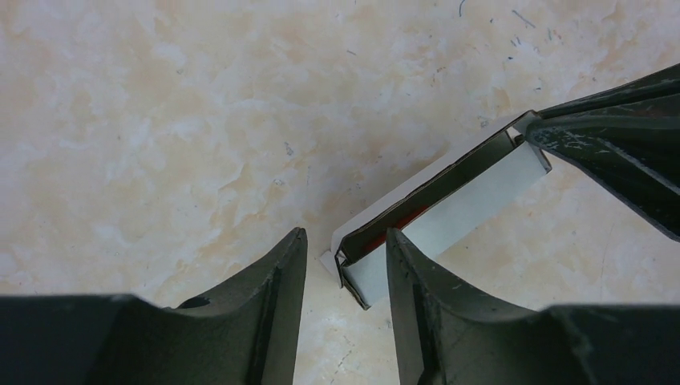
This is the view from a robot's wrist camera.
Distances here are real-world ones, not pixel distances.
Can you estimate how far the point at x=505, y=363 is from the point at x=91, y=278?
Estimated: 268mm.
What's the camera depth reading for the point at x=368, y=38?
About 272mm from the camera.
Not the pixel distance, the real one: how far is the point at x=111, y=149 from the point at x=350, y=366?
approx 226mm
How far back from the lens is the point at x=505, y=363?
43mm or so.
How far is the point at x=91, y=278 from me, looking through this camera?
The point at x=91, y=278 sits about 229mm away.
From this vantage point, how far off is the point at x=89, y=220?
It's about 233mm away.
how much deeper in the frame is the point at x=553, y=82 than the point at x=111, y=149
Looks like 46mm.
